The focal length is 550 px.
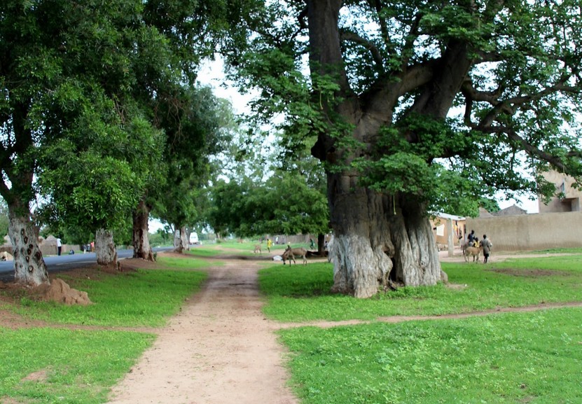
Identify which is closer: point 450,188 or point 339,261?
point 450,188

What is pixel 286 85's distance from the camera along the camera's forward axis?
1326 cm

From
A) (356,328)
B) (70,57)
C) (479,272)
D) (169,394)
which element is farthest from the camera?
(479,272)

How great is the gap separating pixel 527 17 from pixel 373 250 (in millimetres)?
7186

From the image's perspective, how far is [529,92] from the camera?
51.3ft

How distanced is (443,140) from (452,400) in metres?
10.2

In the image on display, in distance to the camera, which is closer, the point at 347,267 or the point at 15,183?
the point at 15,183

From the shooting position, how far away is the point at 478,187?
14.2 m

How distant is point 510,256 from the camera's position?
28.5 meters

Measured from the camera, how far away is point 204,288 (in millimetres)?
19734

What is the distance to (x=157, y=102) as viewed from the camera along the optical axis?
54.4ft

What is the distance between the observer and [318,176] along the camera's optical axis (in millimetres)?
35969

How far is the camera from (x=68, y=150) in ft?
35.7

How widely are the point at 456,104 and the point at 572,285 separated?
6856mm

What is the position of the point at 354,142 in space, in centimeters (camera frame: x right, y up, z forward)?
(165, 156, 1445)

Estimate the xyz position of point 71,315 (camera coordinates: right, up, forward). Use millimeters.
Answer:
(-4825, -2497, 12125)

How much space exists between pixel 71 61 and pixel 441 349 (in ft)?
31.7

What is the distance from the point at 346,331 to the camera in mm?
9844

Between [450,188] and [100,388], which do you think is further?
[450,188]

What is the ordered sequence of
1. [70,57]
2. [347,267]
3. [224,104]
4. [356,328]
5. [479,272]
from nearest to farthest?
[356,328], [70,57], [347,267], [479,272], [224,104]

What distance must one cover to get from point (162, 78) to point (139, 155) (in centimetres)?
324

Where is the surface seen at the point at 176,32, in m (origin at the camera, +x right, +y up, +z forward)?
(-3.24, 4.78, 15.53)

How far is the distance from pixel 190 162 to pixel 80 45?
863cm
